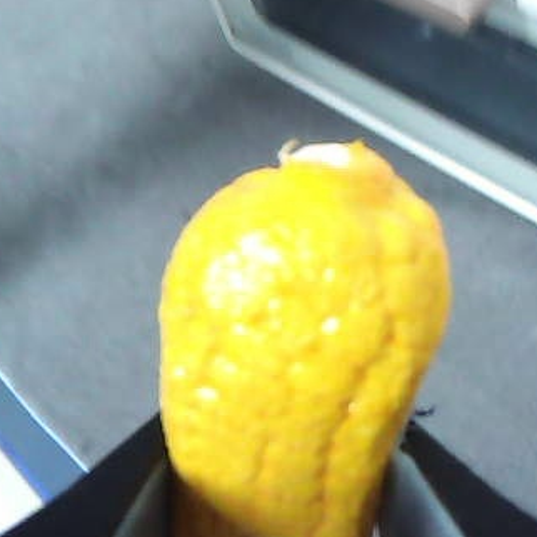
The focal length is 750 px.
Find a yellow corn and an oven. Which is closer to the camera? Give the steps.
Yellow corn: pixel (302, 334), depth ≈ 8.9 cm
Oven: pixel (519, 67), depth ≈ 31.9 cm
Compare the depths: 8.9 < 31.9
Answer: yellow corn
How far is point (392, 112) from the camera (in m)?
0.428
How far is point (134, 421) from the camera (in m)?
0.439
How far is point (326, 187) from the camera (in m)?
0.093
